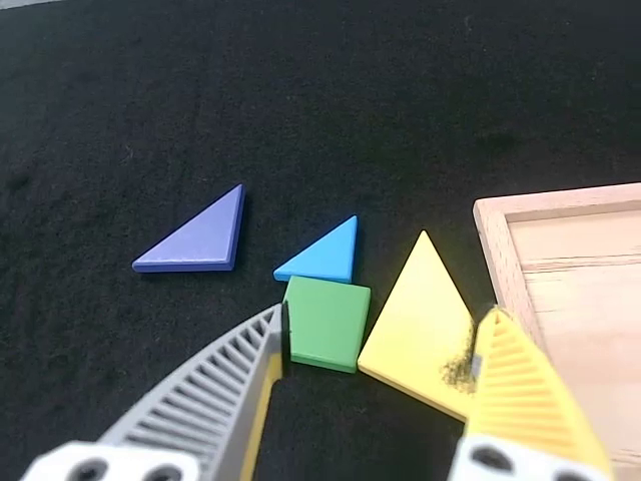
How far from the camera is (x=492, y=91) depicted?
0.250 metres

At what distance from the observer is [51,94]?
28.7 centimetres

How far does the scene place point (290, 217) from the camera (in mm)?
219

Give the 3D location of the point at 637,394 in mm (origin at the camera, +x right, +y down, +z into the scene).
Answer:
(115, 56, 160)

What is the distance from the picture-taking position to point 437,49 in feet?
0.897

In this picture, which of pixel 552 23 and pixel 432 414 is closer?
pixel 432 414

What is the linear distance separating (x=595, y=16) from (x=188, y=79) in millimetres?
251

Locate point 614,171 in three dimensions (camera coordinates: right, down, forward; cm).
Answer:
(14.4, -3.0, 21.6)

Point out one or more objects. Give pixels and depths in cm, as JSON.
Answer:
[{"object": "flat yellow triangle", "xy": [427, 292], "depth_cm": 18.0}]

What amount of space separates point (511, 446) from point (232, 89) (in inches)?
9.59

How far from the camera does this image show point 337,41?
0.286 meters

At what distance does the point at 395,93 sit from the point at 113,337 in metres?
0.190

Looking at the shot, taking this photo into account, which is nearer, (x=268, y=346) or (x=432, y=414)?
(x=268, y=346)

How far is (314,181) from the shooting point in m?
0.228

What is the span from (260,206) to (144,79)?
0.422 feet

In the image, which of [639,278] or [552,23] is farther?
[552,23]

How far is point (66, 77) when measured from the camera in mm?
294

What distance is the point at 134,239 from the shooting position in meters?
0.221
